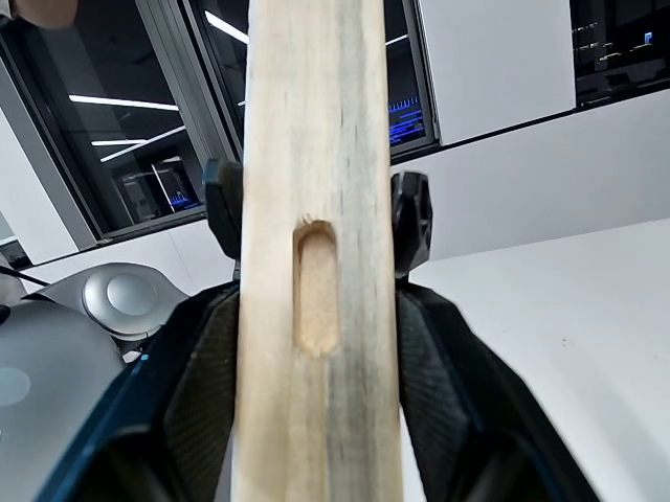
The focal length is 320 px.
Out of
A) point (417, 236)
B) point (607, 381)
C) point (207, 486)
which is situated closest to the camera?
point (207, 486)

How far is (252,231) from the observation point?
82 millimetres

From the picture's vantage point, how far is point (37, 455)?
18.3 centimetres

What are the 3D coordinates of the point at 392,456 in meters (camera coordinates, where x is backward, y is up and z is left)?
(-0.072, -0.042, -0.015)

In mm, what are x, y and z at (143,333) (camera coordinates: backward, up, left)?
(-280, -56, 159)

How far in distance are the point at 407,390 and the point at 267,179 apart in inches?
2.50

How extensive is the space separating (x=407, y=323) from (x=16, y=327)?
250 millimetres

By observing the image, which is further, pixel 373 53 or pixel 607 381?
pixel 607 381

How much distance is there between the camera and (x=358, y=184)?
0.08 meters

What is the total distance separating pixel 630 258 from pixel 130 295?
782 mm

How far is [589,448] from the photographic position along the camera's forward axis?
1.027 feet

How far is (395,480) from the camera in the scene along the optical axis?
71mm

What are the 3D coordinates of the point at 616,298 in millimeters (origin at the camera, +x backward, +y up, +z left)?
(-494, -46, -451)

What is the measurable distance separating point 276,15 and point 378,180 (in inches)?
2.43

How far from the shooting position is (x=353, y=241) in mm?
77

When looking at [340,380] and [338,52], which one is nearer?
[340,380]

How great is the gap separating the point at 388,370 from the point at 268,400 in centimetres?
2.9

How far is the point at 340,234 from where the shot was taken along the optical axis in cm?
7.7

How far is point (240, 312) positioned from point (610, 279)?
684mm

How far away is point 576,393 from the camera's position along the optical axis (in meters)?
0.37

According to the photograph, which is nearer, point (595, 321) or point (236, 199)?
point (236, 199)

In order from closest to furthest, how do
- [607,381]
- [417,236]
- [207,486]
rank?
[207,486]
[417,236]
[607,381]

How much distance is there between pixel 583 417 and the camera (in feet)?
1.13
